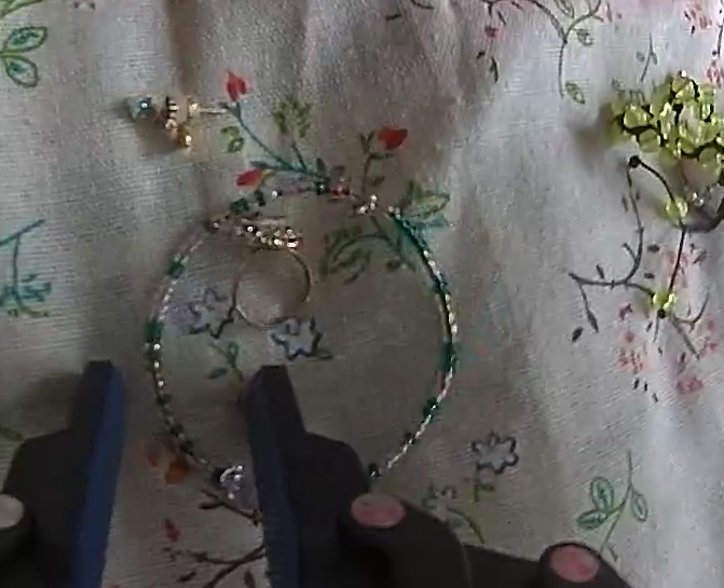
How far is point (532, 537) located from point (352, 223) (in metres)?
0.07

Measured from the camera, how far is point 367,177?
0.426ft

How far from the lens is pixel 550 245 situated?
0.452ft

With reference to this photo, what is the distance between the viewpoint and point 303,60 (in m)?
0.13

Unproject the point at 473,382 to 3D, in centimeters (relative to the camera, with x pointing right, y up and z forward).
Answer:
(2.2, -1.7, 13.0)

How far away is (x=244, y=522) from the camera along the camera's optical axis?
115mm

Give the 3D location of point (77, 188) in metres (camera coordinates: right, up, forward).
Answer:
(-0.051, 0.019, 0.110)

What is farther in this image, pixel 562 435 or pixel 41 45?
pixel 562 435

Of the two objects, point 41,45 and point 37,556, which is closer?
point 37,556

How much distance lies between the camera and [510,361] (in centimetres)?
13.1

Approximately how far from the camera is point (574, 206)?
0.466ft

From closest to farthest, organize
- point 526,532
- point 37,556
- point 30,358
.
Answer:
point 37,556
point 30,358
point 526,532

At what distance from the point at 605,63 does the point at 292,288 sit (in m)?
0.10

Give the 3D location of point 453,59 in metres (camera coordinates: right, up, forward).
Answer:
(0.021, 0.048, 0.133)

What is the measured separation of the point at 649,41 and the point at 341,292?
11.2 cm

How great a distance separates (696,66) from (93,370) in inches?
6.95

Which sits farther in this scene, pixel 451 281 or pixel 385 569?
pixel 451 281

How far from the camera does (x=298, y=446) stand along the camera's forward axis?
9.6 cm

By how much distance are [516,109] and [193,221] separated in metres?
0.07

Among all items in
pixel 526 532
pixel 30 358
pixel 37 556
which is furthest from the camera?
pixel 526 532

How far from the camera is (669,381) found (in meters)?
0.15

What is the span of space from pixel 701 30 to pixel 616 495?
133 millimetres

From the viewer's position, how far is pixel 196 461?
4.48 inches
